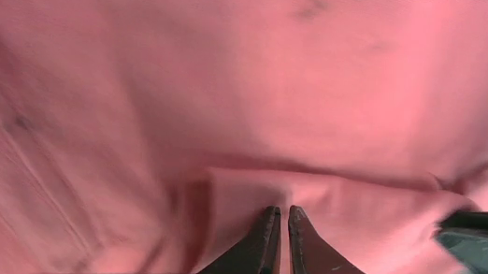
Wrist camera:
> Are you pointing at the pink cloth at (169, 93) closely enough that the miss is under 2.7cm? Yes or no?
No.
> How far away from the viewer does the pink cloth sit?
Approx. 12cm.
